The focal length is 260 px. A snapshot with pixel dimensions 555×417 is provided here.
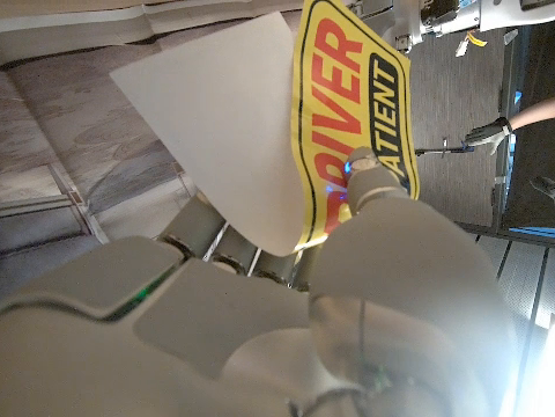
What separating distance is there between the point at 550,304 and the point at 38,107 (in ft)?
7.04

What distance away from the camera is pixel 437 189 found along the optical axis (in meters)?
1.94

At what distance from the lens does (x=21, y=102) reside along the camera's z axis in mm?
462

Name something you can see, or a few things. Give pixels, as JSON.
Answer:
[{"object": "sticker", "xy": [346, 102]}]

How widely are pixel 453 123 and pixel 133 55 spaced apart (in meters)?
1.98

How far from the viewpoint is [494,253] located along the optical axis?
63.76 inches

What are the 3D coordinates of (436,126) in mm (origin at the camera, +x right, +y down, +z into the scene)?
(1181, -559, 1801)

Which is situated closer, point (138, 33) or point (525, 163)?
point (138, 33)

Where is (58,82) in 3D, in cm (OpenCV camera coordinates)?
(-36.5, -19.5, 47.6)

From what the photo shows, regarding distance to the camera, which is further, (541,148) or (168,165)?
(541,148)

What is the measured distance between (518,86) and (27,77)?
2.32 metres

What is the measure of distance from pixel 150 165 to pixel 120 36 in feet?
0.72

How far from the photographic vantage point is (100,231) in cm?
52.0

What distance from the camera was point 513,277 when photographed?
4.714ft

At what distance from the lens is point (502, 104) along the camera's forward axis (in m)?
1.54

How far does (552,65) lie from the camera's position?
1.45m

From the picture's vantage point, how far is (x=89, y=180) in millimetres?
507

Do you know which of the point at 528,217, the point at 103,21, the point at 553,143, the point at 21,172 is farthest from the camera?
the point at 528,217
